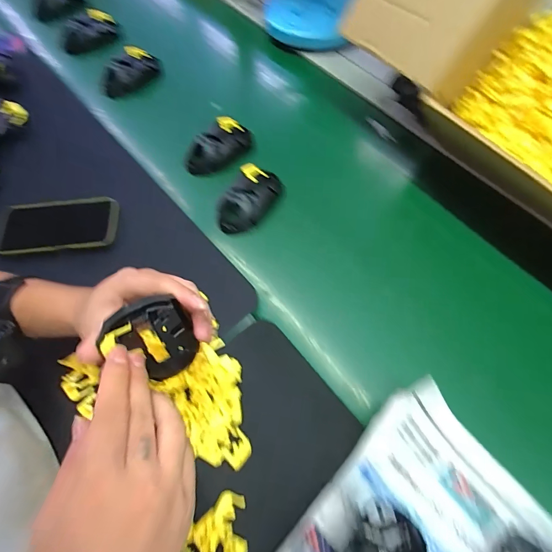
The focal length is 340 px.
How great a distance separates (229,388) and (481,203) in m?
0.475

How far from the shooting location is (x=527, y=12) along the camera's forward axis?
1.451 ft

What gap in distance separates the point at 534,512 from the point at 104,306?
446mm

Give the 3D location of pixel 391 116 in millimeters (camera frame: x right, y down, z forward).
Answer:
(197, -273, 586)

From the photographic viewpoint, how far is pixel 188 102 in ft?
2.831

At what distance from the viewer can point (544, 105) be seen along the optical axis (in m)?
0.440

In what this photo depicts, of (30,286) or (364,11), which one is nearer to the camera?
(30,286)

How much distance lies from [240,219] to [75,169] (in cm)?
27.2

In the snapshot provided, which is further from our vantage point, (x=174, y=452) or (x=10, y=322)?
(x=10, y=322)

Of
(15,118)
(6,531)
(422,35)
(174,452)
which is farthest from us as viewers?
(15,118)

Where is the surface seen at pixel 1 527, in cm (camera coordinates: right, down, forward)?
(-19.2, 17.6, 24.0)

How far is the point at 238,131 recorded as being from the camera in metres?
0.556

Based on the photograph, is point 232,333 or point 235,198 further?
point 235,198

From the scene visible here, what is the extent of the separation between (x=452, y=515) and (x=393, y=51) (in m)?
0.526

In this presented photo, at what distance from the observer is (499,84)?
45.0 centimetres

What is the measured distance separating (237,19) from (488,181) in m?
0.602

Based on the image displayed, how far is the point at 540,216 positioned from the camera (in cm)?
50.1

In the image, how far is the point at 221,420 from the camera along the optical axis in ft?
1.229

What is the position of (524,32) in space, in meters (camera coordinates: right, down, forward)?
(0.323, -0.317, 0.447)

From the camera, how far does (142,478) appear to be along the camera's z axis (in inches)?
7.64

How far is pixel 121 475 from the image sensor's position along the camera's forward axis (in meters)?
0.190

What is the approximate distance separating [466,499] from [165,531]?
313mm

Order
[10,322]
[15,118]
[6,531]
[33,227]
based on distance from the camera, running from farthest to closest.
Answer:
[15,118] > [33,227] > [10,322] > [6,531]
